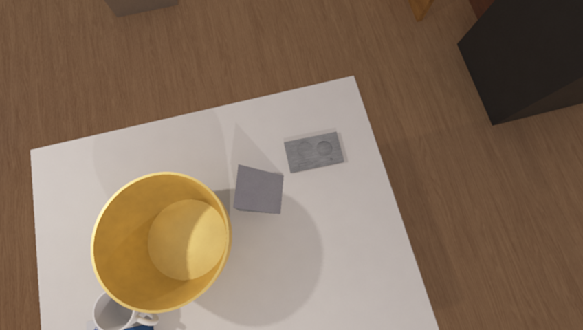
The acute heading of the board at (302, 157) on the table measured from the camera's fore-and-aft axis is 75 degrees.
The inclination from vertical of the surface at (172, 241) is 90 degrees.
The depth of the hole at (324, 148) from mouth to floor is 0.7 centimeters.
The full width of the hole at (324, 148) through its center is 3.7 centimeters.
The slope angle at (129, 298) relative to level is 86 degrees.
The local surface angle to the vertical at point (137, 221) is 16 degrees.
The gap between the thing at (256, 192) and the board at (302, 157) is 1.6 centimeters.
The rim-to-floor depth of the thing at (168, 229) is 14.1 centimeters.
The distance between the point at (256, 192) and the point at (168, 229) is 21.1 centimeters.
